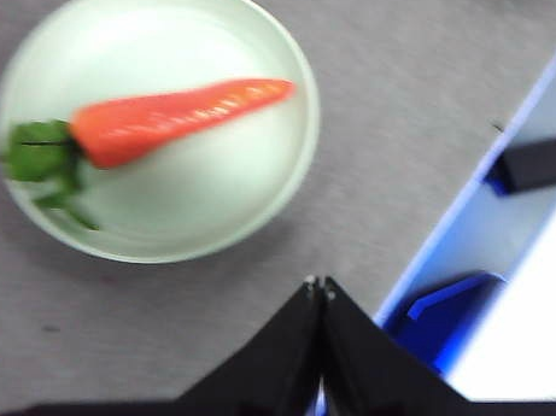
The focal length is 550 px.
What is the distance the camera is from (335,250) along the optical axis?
1.141 feet

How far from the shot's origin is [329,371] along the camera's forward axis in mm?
109

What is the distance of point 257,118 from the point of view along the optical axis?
37.0cm

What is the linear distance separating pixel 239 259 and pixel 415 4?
0.228m

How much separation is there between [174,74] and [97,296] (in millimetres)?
155

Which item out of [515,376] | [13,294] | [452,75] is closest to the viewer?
[515,376]

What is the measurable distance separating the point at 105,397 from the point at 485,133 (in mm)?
291

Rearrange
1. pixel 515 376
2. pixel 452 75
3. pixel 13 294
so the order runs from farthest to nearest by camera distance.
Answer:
pixel 452 75
pixel 13 294
pixel 515 376

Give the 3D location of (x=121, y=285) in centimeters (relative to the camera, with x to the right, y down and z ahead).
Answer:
(-9.5, 4.7, 34.7)

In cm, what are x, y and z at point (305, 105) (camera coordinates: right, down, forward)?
(1.8, -6.8, 36.0)

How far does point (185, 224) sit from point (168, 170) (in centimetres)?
3.9

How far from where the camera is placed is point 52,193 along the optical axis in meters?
0.347

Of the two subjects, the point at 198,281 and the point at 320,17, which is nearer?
the point at 198,281

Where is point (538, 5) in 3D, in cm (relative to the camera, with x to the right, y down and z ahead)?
(19.4, -15.1, 39.2)

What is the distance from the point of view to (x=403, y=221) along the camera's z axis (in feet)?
1.150

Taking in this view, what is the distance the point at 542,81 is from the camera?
1.242 ft

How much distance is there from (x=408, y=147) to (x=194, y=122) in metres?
0.142

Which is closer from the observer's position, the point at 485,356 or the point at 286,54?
the point at 485,356

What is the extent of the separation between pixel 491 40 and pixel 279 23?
0.155 meters

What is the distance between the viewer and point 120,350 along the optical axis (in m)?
0.337

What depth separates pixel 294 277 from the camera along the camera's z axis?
34.4 cm

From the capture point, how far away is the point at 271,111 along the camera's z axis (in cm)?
37.0

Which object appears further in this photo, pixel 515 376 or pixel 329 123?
pixel 329 123
